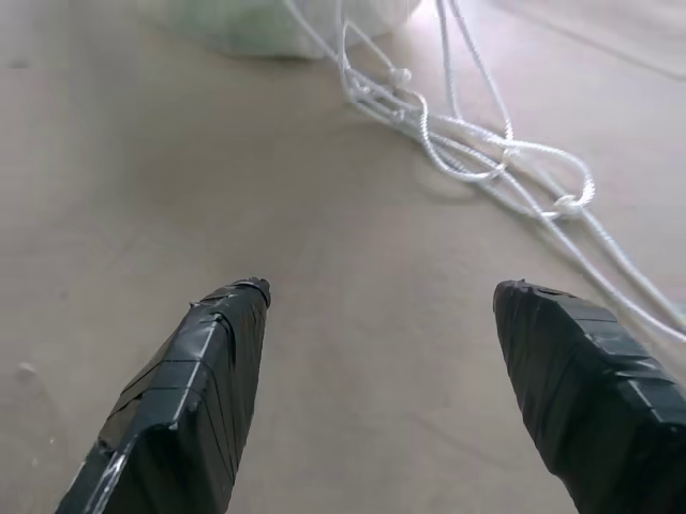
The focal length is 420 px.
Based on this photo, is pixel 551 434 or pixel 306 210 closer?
pixel 551 434

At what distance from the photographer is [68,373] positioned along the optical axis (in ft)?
0.454

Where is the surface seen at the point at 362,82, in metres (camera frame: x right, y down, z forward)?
(0.014, -0.094, 0.226)

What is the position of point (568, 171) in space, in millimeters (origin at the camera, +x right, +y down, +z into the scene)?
(111, -41, 201)

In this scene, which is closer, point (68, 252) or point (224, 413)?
point (224, 413)

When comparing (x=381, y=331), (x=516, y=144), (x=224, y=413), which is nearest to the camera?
(x=224, y=413)

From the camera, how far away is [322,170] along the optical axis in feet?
0.636

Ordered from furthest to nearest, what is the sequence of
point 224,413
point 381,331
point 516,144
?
point 516,144 > point 381,331 > point 224,413

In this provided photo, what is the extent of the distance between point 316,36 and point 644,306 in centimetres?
20.6

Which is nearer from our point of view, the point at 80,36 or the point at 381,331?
the point at 381,331

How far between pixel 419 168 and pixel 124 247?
132 mm

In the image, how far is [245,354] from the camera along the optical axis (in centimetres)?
8.1

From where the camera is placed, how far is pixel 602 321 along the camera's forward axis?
70 millimetres

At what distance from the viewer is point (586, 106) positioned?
0.763ft

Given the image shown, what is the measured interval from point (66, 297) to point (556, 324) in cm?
15.7

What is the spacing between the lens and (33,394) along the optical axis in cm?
13.4

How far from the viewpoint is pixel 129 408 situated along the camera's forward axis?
0.192ft

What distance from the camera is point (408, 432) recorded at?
0.130 metres

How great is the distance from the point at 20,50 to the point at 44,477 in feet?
0.694

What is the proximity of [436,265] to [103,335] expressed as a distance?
126 mm

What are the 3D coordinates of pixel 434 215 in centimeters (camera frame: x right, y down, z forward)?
(4.3, -1.8, 18.5)

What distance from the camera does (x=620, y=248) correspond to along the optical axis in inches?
6.84

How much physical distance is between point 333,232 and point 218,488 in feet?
0.399
